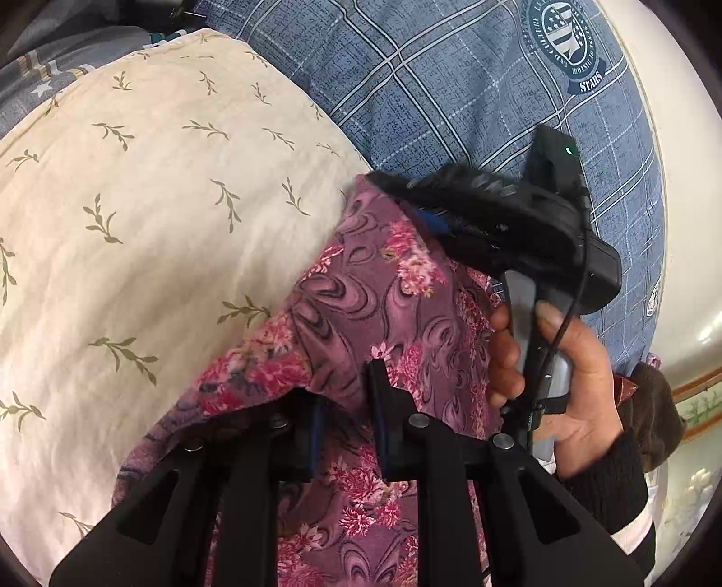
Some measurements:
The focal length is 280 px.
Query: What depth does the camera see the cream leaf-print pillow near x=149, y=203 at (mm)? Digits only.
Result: 90
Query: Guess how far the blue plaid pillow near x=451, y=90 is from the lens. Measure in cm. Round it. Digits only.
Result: 20
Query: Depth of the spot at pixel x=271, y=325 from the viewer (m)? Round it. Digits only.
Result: 0.11
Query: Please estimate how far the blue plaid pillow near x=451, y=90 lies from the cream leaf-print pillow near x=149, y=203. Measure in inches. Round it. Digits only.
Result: 10
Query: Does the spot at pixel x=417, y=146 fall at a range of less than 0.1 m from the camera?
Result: No.
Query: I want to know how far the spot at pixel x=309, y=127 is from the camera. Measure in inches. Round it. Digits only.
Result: 7
